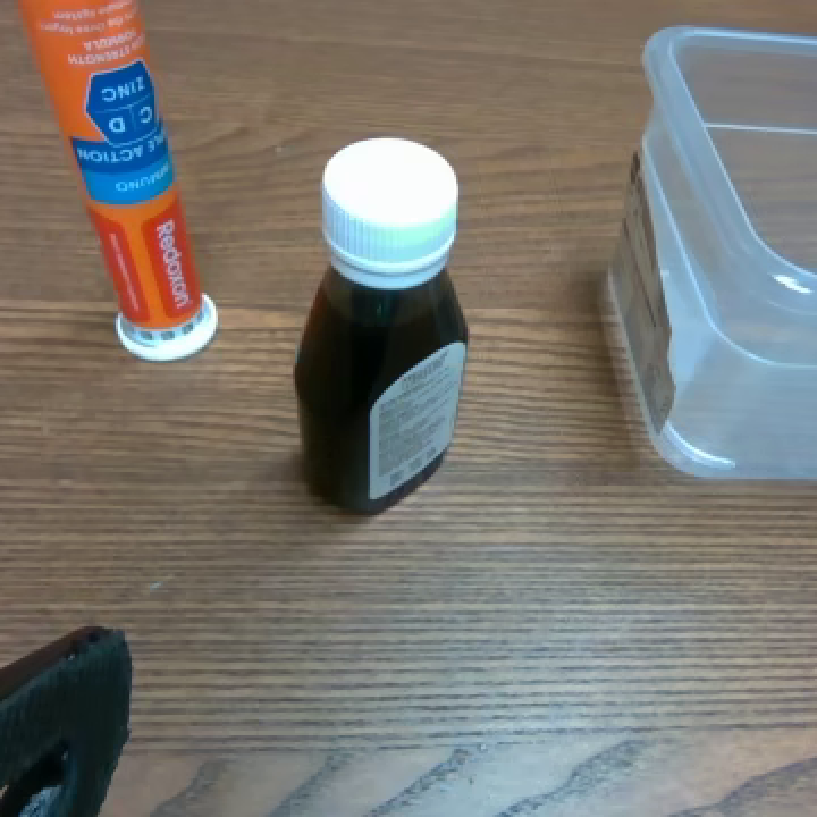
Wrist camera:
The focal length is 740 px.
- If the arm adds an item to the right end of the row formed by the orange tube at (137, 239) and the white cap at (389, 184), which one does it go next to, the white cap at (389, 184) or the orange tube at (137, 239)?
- the white cap
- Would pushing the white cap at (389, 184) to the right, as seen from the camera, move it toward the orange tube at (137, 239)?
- no
